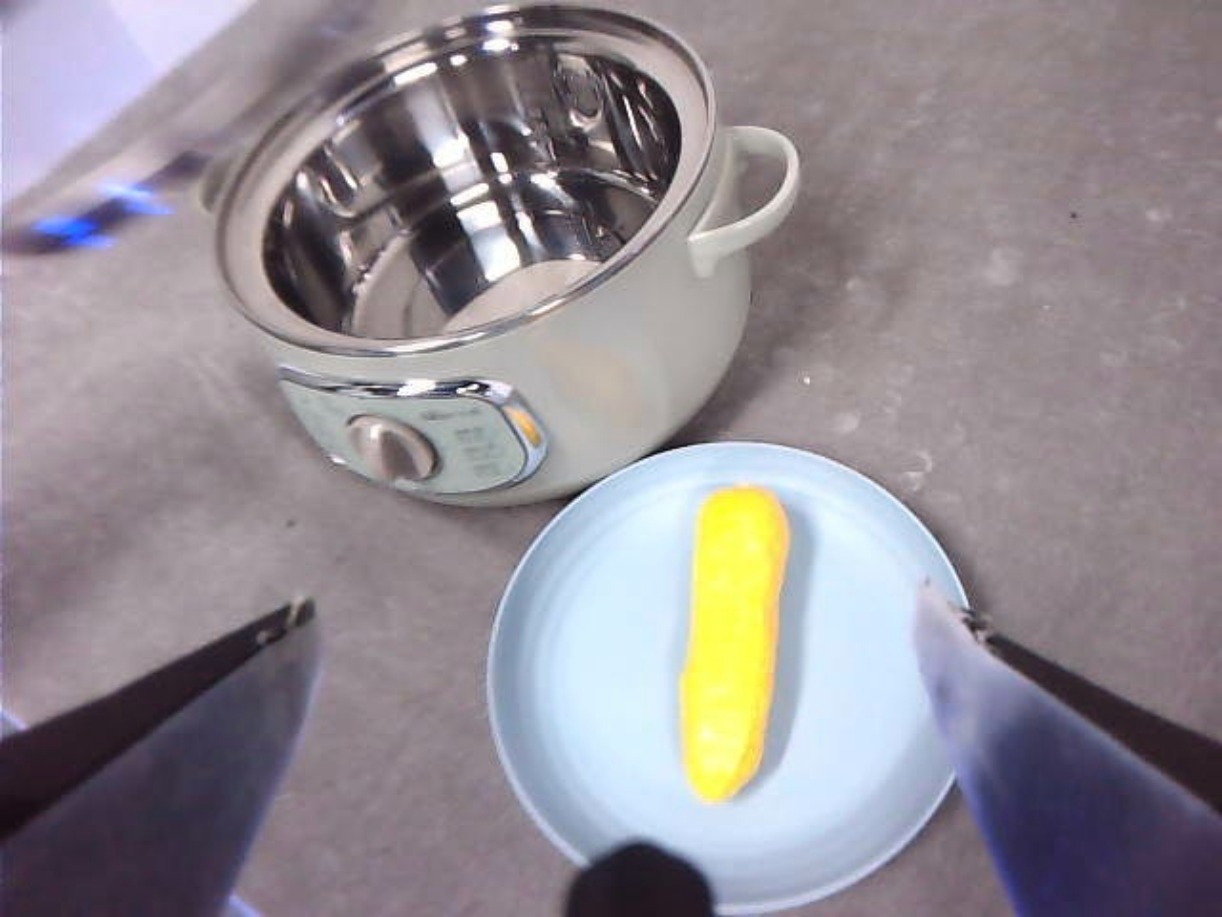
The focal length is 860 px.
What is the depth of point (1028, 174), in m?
0.504
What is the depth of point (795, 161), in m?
0.367
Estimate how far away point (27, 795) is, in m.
0.071
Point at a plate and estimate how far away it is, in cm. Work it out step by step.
Position in the image: (594, 709)
Edge pixels: (705, 873), (748, 442)
Size in the image = sqrt((748 - 705)^2 + (873 - 442)^2) = 433 px
True size ≈ 18.7 cm
Depth = focal length * true size / size in the image = 860 * 18.7 / 433 = 37.1 cm
